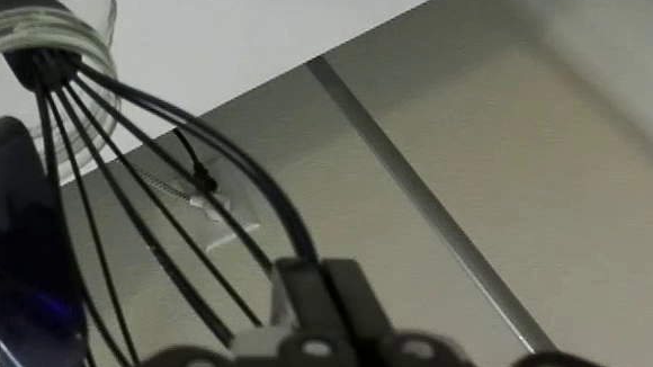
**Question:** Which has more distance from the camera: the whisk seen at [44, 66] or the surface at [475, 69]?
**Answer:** surface at [475, 69]

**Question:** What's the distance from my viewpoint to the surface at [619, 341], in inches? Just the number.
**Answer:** 35.7

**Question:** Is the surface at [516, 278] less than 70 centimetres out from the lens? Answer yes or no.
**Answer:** No.

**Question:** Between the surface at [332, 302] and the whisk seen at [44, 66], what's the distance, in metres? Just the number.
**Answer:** 0.112

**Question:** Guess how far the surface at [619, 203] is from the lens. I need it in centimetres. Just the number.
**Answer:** 99.0

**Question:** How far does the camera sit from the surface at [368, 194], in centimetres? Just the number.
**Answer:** 100.6

